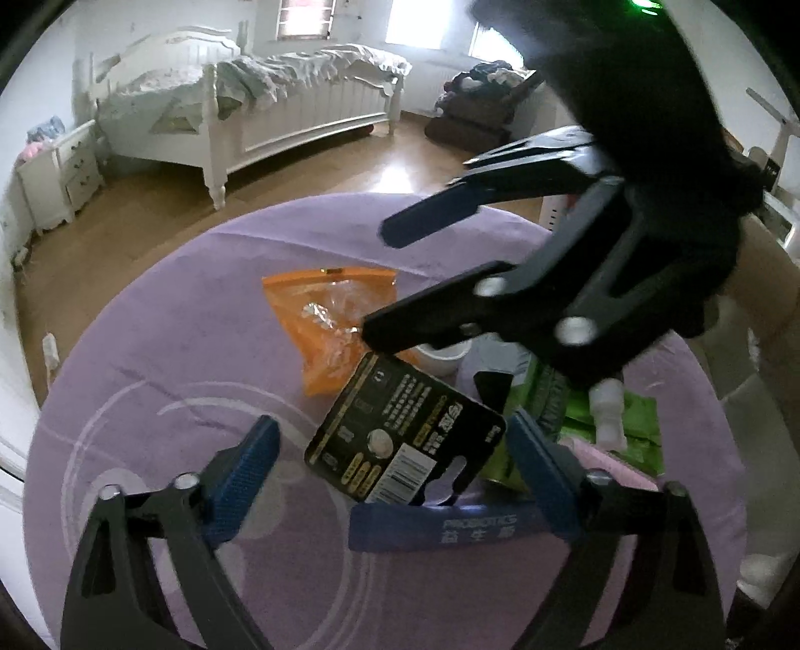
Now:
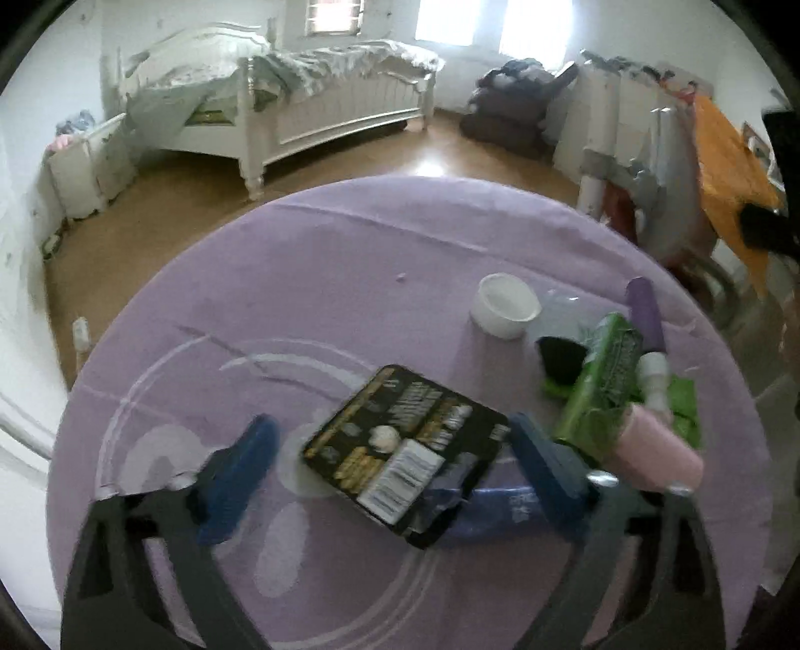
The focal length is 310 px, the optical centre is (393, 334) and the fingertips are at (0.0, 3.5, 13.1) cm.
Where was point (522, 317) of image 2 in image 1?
[452, 355]
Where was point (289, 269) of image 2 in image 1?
[223, 304]
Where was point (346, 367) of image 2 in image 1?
[274, 410]
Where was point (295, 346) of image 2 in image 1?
[228, 389]
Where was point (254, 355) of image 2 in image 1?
[190, 399]
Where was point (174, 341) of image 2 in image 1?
[117, 384]
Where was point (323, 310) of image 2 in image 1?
[254, 348]
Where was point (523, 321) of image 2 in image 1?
[453, 359]
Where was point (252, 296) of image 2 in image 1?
[187, 337]
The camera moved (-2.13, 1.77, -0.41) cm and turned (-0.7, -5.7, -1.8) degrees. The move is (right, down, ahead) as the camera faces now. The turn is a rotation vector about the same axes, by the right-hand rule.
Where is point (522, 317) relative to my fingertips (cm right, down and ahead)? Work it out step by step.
In image 1: (452, 355)
Lens distortion: small
Without the rotation = (452, 355) rotated by (0.7, 5.7, 1.8) degrees = (484, 354)
Parallax in x = 484 − 522 = -38 px
Pixels from centre = 484 − 393 = 91 px
Depth = (focal length × move right − pixels from centre × move ahead) / parallax = (310 × (-2.13) − 91 × (-0.41)) / (-38) = (-660.3 − (-37.31)) / (-38) = -622.99 / (-38) = 16.4 cm
Right of the camera ≈ 7.2 cm
Down from the camera ≈ -0.9 cm
Offset = (right, down, depth) − fingertips = (7.2, -0.9, 16.4) − (0.0, 3.5, 13.1) = (7.2, -4.4, 3.3) cm
Between the fingers? no
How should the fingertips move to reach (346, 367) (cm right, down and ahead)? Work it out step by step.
In image 1: (274, 410)
Lens distortion: too large to triangulate
Estimated depth ≈ 14.4 cm
Right of the camera = (x − centre x) × depth / focal length = (346 − 393) × 14.4 / 310 = -2.2 cm
Down from the camera = (y − centre y) × depth / focal length = (367 − 334) × 14.4 / 310 = 1.5 cm
Offset = (right, down, depth) − fingertips = (-2.2, 1.5, 14.4) − (0.0, 3.5, 13.1) = (-2.2, -2.0, 1.3) cm
Between the fingers? no
